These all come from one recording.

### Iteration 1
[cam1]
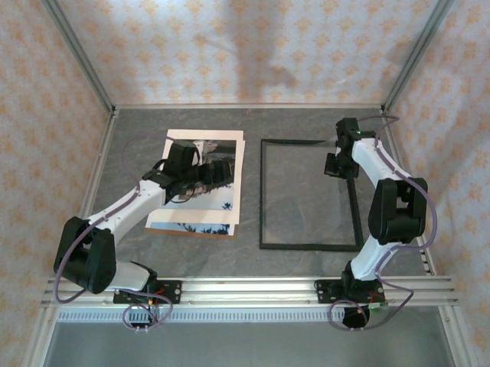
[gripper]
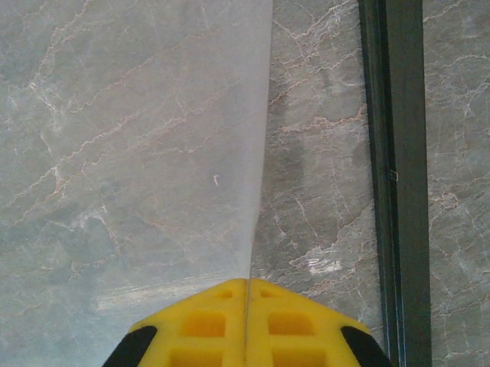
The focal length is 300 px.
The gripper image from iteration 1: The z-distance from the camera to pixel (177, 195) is 163mm.
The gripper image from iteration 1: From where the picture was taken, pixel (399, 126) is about 136mm away.

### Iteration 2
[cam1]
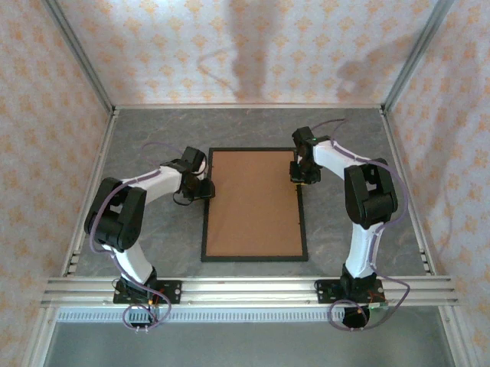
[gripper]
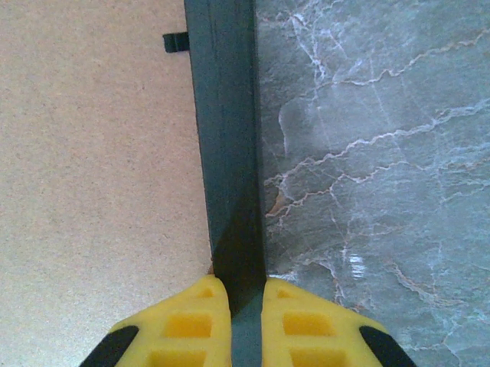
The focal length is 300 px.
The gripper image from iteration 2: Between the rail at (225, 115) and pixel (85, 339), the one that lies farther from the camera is pixel (85, 339).
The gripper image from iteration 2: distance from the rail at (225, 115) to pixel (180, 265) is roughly 57mm
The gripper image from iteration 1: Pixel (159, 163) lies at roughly 159mm from the camera.
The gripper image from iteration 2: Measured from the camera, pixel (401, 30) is 76mm away.
